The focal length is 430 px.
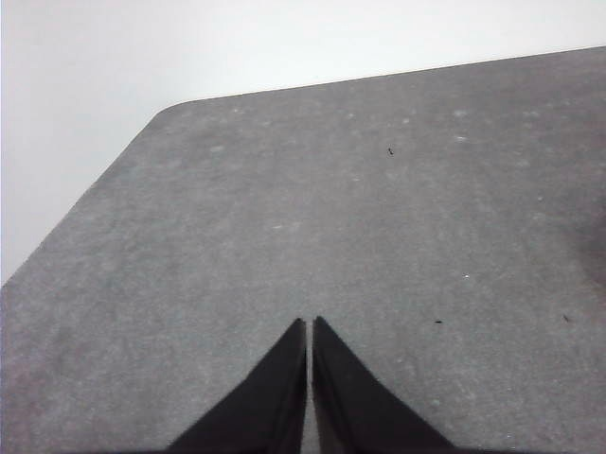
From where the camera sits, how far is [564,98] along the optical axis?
0.522 meters

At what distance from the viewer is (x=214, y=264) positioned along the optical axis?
0.345 meters

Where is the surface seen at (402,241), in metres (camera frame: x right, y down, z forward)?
(0.073, 0.011, 0.337)

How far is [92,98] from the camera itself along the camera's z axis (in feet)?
2.372

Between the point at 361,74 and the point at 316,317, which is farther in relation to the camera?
the point at 361,74

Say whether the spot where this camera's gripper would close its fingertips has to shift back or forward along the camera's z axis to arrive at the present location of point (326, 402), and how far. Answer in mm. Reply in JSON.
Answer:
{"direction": "back", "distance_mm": 32}

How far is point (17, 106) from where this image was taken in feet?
2.391

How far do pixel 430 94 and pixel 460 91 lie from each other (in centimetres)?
4.0

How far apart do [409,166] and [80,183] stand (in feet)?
2.126

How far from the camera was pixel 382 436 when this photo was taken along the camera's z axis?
6.9 cm

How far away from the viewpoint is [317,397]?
0.106 meters

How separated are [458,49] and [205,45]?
39.5 centimetres

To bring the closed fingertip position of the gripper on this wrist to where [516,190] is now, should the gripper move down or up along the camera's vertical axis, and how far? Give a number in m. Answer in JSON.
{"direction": "up", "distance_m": 0.062}

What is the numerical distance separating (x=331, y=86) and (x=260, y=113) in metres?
0.137

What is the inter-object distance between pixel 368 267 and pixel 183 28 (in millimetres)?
538

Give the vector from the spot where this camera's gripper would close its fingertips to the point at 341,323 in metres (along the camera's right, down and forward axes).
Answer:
(0.019, 0.032, 0.152)

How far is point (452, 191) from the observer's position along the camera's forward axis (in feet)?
1.268

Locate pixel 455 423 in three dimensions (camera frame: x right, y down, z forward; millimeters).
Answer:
(72, 96, 212)

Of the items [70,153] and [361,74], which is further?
[70,153]

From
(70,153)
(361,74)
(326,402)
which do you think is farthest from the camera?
(70,153)

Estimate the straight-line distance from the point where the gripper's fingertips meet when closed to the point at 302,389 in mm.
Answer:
21

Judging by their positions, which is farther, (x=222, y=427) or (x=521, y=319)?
(x=521, y=319)

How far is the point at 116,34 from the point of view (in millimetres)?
669

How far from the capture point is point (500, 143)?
45.1 centimetres

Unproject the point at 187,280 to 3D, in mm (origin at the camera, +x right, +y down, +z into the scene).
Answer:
(-95, 41, 333)

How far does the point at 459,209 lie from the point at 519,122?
19.5 cm

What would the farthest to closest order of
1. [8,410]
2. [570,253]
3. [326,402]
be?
[570,253] → [8,410] → [326,402]
